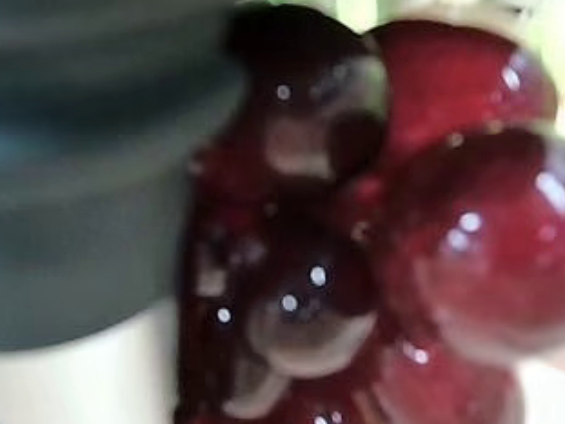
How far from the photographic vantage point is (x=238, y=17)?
0.281 feet

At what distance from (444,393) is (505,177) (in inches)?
1.55

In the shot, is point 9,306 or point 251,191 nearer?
point 9,306

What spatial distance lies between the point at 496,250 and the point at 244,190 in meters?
0.04

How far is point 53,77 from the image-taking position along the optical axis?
0.166 feet

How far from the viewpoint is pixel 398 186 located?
84mm

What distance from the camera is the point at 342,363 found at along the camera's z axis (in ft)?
0.29

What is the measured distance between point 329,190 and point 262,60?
0.84 inches

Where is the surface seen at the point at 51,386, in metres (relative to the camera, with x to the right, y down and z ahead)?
(-0.025, 0.019, 0.064)

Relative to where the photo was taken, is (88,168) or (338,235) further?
(338,235)

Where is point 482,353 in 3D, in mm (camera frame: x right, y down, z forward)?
(29, 20, 80)

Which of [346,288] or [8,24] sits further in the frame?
[346,288]

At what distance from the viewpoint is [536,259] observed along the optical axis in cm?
7.1

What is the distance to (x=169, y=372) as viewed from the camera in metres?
0.07

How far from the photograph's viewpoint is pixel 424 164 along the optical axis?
0.08 metres

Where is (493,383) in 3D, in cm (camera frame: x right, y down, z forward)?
(3.6, 2.9, 9.4)

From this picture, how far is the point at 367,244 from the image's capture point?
0.09 meters

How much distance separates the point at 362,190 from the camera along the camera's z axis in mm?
89

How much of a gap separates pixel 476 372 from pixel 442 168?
0.04 metres

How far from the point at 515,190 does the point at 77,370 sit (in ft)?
0.19
